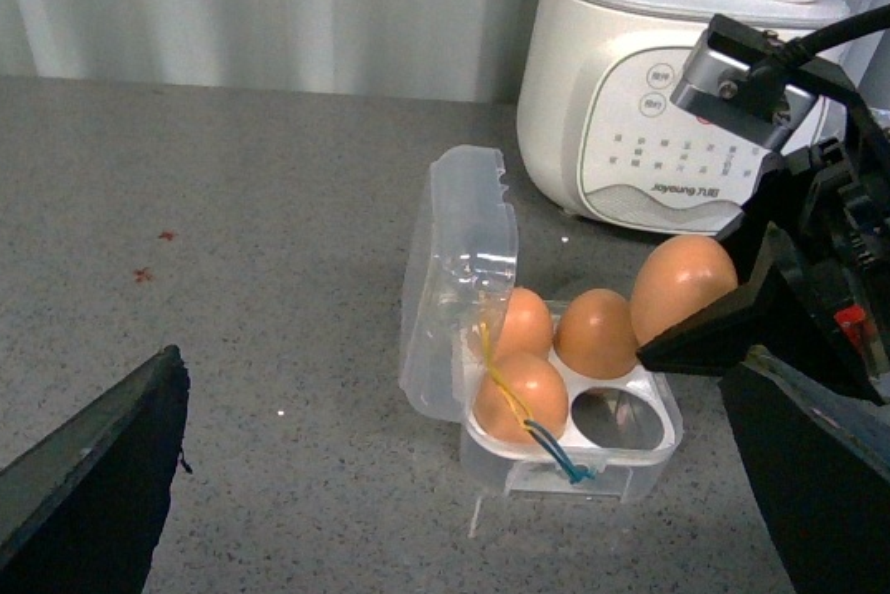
Someone sees this photo directly on a screen. Which half, right or left, should they look at to find the held egg at [685, 289]?
Right
As the camera sees it, are both 'the gripper isn't left of the held egg at [685, 289]' and 'the held egg at [685, 289] isn't right of the gripper' true?
No
